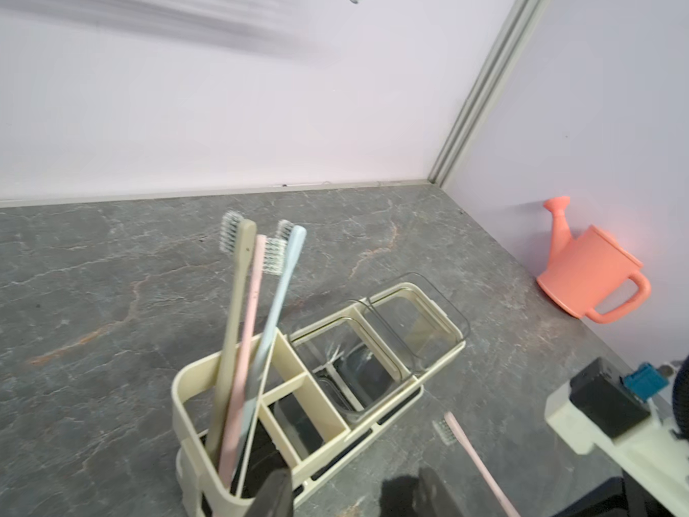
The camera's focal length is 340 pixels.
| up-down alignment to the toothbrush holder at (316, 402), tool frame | down by 63 mm |
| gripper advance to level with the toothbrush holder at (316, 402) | 99 mm |
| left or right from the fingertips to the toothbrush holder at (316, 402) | left |
